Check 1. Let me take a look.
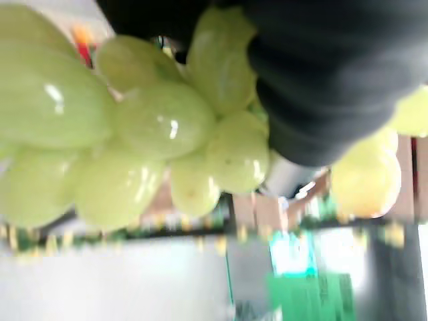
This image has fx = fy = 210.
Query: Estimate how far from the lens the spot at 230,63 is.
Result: Roughly 3 inches.
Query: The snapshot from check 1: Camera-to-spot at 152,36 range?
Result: Looks like 3 inches.
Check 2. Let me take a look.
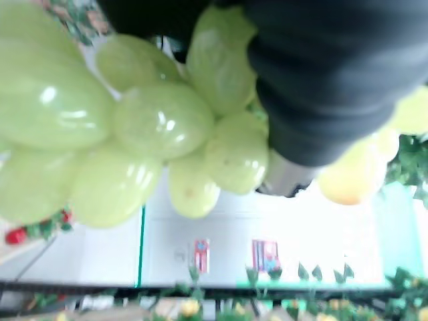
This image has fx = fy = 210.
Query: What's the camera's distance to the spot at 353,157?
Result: The spot at 353,157 sits about 4 inches away.
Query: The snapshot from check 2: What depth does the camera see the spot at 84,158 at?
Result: Around 3 inches.
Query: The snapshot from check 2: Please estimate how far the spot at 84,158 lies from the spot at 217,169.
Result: About 2 inches apart.
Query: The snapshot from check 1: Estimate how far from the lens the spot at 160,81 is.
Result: About 3 inches from the camera.
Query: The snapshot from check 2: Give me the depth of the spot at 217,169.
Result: Roughly 3 inches.
